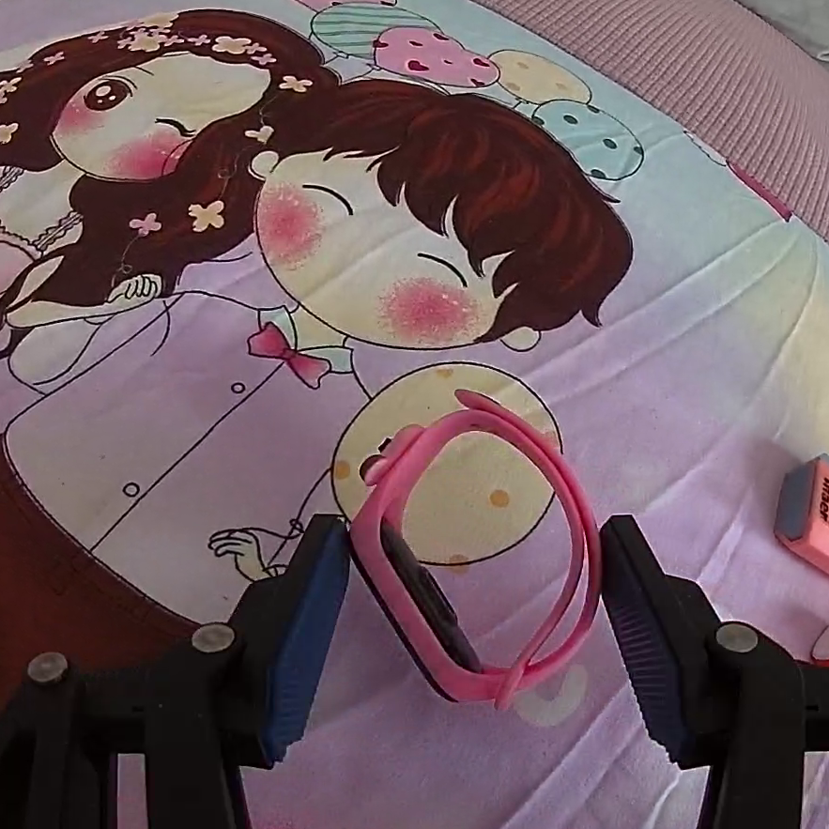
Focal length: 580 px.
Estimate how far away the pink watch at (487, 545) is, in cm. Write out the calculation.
Real size ≈ 4.7 cm
Opposite edges: (386, 614), (578, 484)
Apparent size = √((578 − 386)² + (614 − 484)²) = 232 px
Depth = focal length × real size ÷ apparent size = 580 × 4.7 ÷ 232 = 11.8 cm
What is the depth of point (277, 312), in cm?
16.7
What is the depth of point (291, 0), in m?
0.25
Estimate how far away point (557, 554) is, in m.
0.16
